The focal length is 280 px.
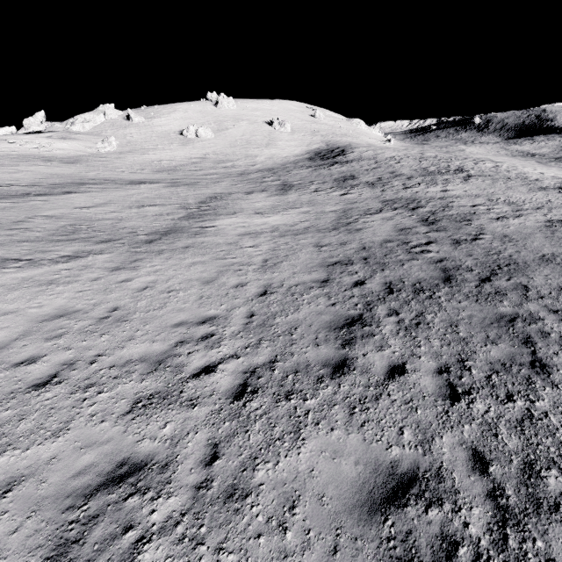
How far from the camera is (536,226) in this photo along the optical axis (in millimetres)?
14219

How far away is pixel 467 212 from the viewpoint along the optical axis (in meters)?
17.0

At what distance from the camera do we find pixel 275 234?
15.1 metres

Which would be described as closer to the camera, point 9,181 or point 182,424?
point 182,424

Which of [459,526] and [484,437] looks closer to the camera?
[459,526]

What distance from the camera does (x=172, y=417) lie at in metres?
5.18

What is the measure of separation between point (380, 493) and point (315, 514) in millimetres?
956

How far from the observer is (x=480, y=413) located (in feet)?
16.3

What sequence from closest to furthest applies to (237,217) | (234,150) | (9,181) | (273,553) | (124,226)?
(273,553) → (124,226) → (237,217) → (9,181) → (234,150)

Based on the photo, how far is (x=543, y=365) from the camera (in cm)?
588

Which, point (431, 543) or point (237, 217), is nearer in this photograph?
point (431, 543)

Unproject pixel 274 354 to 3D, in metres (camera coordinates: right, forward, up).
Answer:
(-0.16, 6.66, -1.74)

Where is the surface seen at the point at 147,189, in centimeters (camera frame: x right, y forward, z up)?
(-1276, 2695, 880)

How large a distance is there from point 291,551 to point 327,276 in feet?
25.8

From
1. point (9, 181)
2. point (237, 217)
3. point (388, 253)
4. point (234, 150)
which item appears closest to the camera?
point (388, 253)

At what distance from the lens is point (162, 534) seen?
3637 mm

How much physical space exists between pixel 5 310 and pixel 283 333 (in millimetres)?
8094

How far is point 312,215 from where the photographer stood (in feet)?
60.3

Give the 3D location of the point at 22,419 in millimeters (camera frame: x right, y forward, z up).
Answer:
(-4709, 5117, -2519)

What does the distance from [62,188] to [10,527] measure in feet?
93.3

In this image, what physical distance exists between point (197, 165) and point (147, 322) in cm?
5011

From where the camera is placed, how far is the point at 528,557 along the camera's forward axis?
326 cm

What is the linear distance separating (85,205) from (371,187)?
22.9 m
